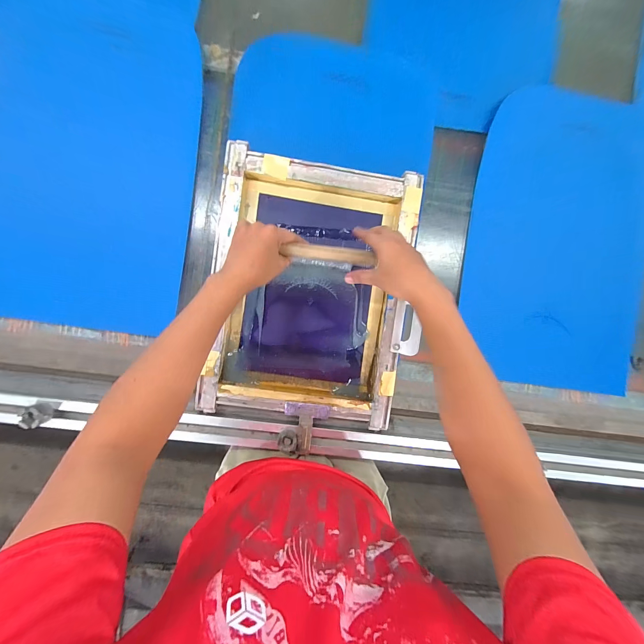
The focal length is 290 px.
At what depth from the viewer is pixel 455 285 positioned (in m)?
0.599

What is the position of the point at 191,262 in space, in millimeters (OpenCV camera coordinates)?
(-248, -114, 554)

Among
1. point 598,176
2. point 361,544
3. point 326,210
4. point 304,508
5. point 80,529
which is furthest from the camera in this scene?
point 598,176

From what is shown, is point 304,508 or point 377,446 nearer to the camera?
point 304,508

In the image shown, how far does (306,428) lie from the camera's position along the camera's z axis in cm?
54.9

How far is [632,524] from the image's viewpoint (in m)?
1.409

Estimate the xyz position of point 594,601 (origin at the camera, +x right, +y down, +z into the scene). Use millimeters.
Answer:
(197, 202, 210)

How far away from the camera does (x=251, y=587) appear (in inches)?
8.85

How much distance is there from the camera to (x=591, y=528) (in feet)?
4.485

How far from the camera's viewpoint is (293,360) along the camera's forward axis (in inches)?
22.95

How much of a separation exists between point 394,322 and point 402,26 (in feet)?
1.834

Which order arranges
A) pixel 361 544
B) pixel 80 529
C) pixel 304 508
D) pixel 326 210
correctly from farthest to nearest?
pixel 326 210 > pixel 304 508 > pixel 361 544 > pixel 80 529

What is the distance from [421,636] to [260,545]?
14.6 centimetres

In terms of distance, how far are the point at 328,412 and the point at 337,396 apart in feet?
0.116

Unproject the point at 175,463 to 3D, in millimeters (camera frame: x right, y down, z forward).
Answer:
(-651, 631, 1291)

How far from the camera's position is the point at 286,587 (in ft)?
0.764

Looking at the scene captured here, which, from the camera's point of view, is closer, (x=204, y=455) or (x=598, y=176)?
(x=598, y=176)

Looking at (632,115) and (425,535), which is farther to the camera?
(425,535)

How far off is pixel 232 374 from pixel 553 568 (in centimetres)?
49.5

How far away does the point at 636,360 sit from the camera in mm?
624

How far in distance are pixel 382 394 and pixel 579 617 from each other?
1.229 feet

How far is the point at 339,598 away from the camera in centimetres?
23.4

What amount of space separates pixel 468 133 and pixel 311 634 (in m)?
0.751
